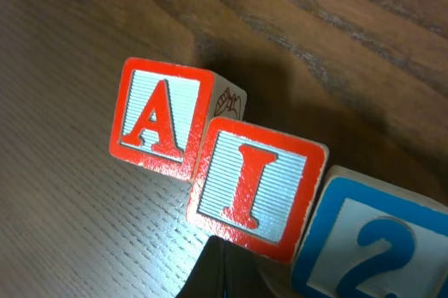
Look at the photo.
1. In this photo, with respect to the block at (390, 250), does the cube at (260, 164) appear left or right?
(a) left
(b) right
(a)
2. To get the block at (390, 250) onto the cube at (260, 164), is the required image direction down or up?
(a) up
(b) down
(a)
3. In terms of width, is the cube at (260, 164) larger than 1 cm?
(a) Yes
(b) No
(a)
